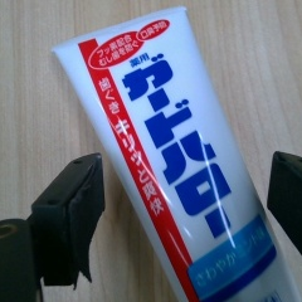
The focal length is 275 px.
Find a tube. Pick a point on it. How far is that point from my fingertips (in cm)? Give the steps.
Where the fingertips would meet: pixel (184, 166), depth: about 11.2 cm
Tube: pixel (174, 156), depth: about 9.6 cm
Forward = object depth - fingertip depth = 9.6 - 11.2 = -1.6 cm
Right of the fingertips: about -0.5 cm
Down from the fingertips: about -0.4 cm
Straight-line distance = sqrt(forward^2 + right^2 + down^2) = sqrt((-1.6)^2 + (-0.5)^2 + (-0.4)^2) = 1.7 cm
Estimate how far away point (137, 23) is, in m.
0.117
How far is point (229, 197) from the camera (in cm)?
9.2
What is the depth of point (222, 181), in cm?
9.4
